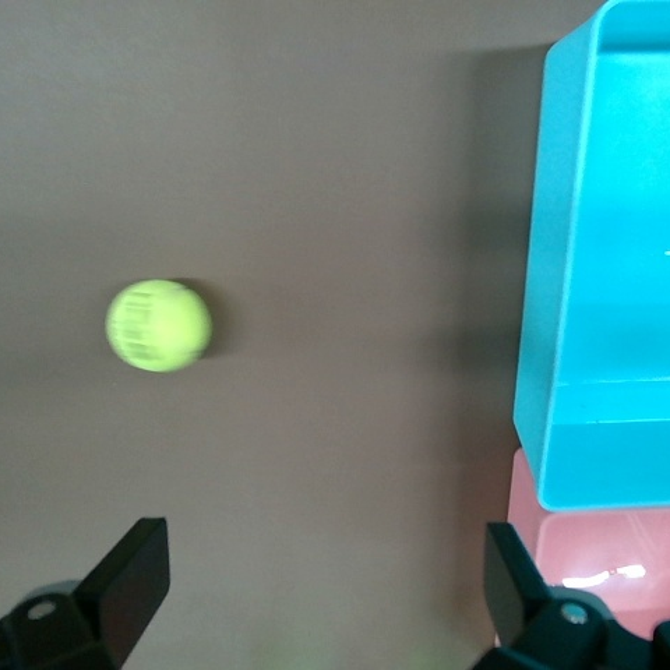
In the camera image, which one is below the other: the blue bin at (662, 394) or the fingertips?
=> the fingertips
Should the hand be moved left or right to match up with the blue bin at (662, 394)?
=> right
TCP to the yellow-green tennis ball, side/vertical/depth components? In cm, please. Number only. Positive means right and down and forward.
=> -13.3, -4.0, 22.5
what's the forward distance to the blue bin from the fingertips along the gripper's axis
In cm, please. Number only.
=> 30.1
